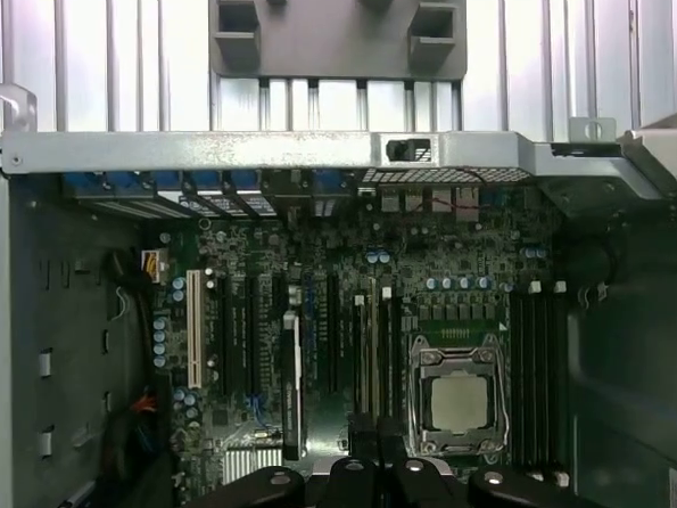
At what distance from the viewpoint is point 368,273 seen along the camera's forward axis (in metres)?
0.348

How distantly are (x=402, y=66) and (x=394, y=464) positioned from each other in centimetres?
32.9

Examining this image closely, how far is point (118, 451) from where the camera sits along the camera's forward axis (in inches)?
10.53

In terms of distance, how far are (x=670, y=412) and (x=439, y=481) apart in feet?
0.732

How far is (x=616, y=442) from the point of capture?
29.8 centimetres

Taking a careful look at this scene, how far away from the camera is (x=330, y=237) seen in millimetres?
348

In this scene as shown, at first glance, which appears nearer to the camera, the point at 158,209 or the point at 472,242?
the point at 158,209

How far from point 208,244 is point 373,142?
0.187 metres

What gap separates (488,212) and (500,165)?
0.526 ft

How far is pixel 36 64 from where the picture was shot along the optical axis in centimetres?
35.8

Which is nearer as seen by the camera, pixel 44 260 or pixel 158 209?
pixel 44 260

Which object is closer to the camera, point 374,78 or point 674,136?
point 674,136

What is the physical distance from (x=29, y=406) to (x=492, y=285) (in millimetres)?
304

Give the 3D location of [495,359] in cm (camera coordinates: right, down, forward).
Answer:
(12.3, 8.2, 34.7)

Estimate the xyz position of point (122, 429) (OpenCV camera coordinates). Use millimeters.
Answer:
(-132, 107, 273)

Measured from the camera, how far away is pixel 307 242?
34.6cm

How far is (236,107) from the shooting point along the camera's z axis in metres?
0.365

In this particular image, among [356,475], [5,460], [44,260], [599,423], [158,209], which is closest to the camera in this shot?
[356,475]

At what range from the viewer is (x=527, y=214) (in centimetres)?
35.6

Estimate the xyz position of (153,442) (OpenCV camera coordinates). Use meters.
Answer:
(-0.128, 0.130, 0.309)

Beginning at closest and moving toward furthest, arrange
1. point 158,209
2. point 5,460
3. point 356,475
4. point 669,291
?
point 356,475, point 5,460, point 669,291, point 158,209

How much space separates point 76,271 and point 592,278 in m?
0.337

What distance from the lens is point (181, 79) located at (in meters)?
0.364
